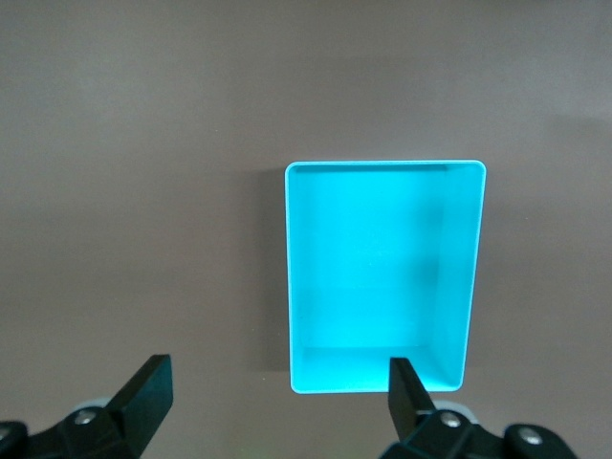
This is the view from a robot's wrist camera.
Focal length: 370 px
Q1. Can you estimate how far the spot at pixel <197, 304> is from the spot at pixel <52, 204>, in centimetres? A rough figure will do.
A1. Looks like 26 cm.

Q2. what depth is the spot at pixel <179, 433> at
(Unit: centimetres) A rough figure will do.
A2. It's roughly 65 cm from the lens.

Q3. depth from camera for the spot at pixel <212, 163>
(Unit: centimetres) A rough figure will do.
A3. Somewhere near 54 cm.

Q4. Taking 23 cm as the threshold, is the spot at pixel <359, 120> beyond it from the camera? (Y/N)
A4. Y

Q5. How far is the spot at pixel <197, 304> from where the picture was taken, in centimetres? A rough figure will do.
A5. Estimated at 59 cm.

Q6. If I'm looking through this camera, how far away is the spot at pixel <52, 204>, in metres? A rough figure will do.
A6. The spot at pixel <52, 204> sits about 0.55 m away.

